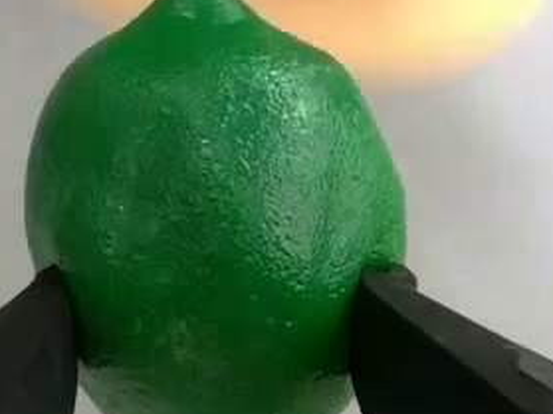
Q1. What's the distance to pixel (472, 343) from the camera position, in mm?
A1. 81

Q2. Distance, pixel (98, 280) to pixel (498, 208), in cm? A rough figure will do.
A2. 25

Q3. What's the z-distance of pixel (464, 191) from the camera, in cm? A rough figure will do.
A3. 30

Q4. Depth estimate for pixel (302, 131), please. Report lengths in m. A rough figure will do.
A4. 0.10

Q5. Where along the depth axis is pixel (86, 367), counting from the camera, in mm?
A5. 98

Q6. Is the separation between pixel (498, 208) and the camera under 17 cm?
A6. no

